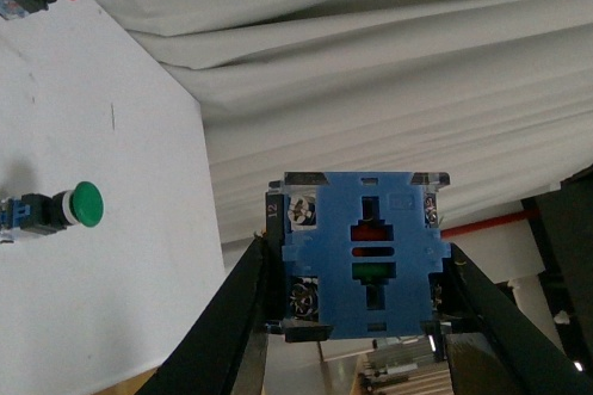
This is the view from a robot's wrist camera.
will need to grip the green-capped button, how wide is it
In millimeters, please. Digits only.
28
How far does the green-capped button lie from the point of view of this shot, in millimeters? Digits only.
384
